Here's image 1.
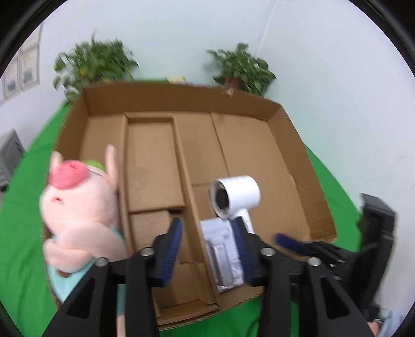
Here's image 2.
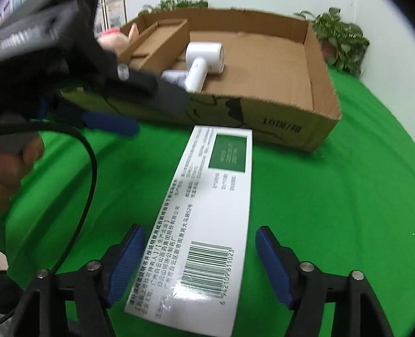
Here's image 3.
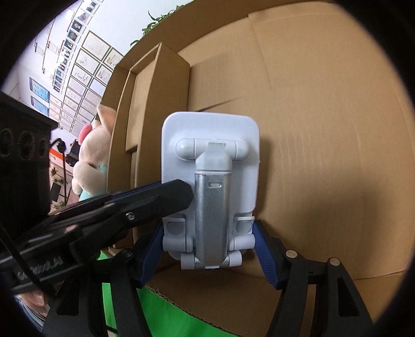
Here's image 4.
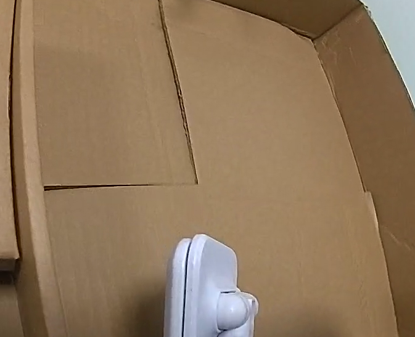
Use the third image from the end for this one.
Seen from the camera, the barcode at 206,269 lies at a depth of 94 millimeters.
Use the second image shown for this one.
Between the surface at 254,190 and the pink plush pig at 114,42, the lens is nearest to the surface at 254,190.
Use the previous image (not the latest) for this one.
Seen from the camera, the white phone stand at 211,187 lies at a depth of 93 millimeters.
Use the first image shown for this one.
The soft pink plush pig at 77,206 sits 98 millimeters from the camera.
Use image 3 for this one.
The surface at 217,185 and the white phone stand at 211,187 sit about 4 millimeters from each other.
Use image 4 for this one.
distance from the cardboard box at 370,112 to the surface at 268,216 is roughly 149 millimeters
